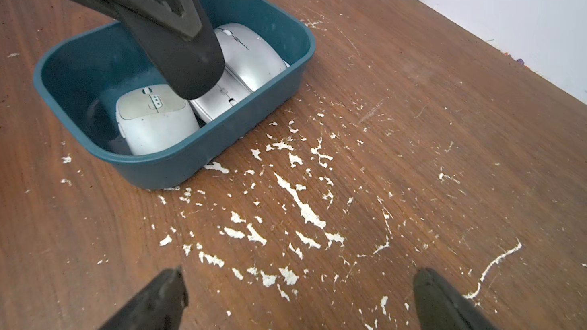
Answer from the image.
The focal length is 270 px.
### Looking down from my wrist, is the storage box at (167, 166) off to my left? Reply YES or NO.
YES.

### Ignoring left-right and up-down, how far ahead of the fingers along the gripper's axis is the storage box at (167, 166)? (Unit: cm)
About 11.3 cm.

